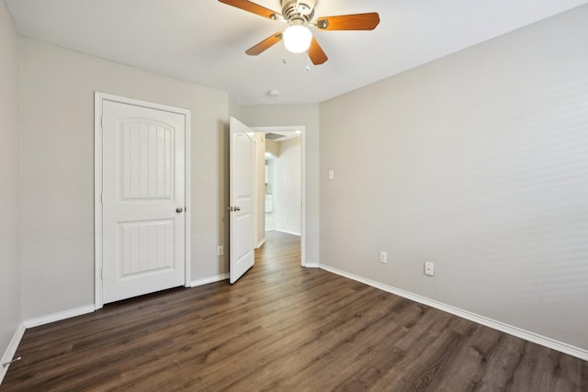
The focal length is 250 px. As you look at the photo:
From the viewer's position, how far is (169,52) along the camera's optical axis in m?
2.21

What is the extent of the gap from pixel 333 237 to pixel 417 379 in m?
1.98

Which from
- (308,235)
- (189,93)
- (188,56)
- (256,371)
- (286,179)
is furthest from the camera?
(286,179)

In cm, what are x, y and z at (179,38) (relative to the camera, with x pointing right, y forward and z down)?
(-93, 201, -129)

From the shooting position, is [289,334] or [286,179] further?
[286,179]

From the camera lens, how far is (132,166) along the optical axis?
2.46 meters

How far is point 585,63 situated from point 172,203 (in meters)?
3.61

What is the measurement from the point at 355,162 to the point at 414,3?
169 centimetres

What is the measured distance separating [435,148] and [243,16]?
1998mm

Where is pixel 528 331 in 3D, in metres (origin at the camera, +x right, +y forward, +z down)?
(1.79, 1.87, 1.04)

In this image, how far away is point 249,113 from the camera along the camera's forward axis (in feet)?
11.8

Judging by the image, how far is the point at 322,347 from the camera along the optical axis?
5.81 feet

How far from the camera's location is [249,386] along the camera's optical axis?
1.42m

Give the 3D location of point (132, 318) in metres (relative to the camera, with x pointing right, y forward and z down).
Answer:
(-1.42, 2.17, 1.08)

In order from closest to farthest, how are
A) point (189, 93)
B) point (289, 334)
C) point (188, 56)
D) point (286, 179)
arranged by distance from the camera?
point (289, 334) < point (188, 56) < point (189, 93) < point (286, 179)

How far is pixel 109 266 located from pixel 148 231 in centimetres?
44

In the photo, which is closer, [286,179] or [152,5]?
[152,5]

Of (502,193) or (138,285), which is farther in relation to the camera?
(138,285)

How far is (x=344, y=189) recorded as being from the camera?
3.21 meters

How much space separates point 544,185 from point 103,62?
12.6 feet

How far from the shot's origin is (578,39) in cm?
169

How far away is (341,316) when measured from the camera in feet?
7.25

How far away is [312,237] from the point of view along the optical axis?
356 cm
